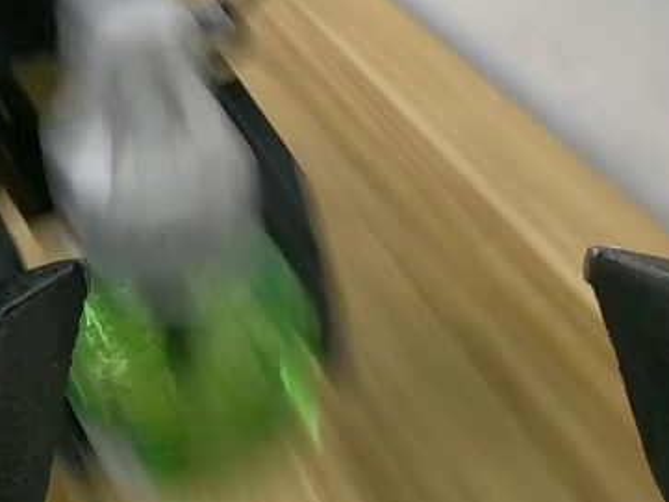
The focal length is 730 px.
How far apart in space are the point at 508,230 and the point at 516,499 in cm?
13.7

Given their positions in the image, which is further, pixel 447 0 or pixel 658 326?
pixel 447 0

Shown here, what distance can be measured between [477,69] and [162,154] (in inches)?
15.01

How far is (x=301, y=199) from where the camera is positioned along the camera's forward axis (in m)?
0.15

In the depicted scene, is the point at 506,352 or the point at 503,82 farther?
the point at 503,82

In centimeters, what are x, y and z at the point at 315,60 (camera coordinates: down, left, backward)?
(-13.0, 1.3, -48.8)

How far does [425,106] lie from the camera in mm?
445

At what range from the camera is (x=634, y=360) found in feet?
0.31

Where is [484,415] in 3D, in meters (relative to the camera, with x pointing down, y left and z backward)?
(0.069, -0.063, -0.316)

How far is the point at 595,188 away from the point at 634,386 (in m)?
0.32

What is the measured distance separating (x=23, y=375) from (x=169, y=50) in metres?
0.07

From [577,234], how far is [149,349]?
291 millimetres

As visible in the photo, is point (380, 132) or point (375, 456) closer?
point (375, 456)

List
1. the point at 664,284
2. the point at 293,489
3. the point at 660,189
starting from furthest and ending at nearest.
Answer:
1. the point at 660,189
2. the point at 293,489
3. the point at 664,284

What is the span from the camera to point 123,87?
118 mm

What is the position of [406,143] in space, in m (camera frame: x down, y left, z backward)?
(-0.063, -0.042, -0.426)

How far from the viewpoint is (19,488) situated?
0.07m

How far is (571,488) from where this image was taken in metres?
0.29

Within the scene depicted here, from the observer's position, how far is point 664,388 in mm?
88

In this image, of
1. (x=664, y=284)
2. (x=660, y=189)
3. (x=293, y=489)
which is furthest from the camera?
(x=660, y=189)

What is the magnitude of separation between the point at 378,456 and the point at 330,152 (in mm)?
187

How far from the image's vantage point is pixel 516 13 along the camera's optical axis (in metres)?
0.43

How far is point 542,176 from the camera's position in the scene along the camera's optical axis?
39.8 cm
